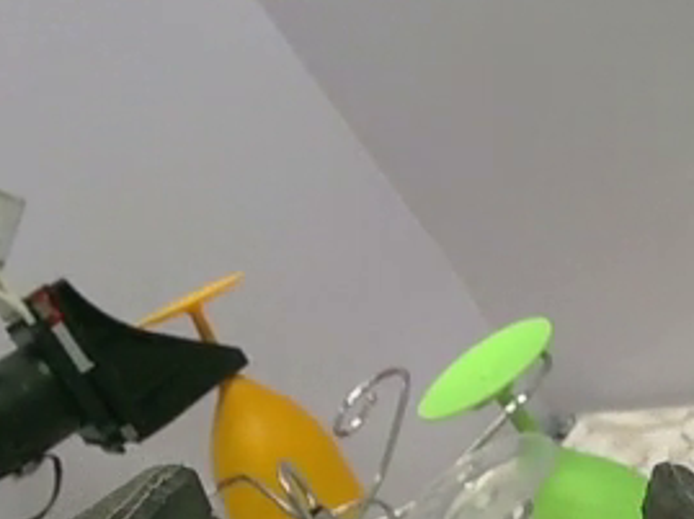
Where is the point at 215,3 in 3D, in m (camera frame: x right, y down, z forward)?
(-0.114, -0.224, 0.940)

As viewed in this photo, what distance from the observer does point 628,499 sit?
1.510 feet

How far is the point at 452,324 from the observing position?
1.043m

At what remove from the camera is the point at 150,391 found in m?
0.581

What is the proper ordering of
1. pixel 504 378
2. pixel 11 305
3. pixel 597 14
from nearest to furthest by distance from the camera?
pixel 504 378, pixel 11 305, pixel 597 14

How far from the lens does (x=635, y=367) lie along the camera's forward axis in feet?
3.186

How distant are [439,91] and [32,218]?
35.3 cm

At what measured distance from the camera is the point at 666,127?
769mm

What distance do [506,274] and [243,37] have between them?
1.097 ft

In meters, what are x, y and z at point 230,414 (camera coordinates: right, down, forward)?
(-0.067, 0.092, 0.602)

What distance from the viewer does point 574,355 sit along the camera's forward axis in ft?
3.341

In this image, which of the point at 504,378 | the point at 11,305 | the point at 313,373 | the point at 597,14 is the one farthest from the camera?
the point at 313,373

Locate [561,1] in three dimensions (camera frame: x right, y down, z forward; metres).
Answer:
(0.160, -0.191, 0.759)

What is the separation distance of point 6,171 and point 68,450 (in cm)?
21.8

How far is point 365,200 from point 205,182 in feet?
0.559

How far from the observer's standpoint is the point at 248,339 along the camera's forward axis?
2.974 ft

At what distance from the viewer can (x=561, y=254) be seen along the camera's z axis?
0.936 metres

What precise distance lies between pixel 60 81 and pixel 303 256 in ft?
0.835

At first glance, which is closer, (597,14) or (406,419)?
(597,14)

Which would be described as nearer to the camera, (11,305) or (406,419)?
(11,305)

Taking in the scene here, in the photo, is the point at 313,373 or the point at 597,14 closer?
the point at 597,14

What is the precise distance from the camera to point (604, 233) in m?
0.881

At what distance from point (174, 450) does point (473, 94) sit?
39.2 cm
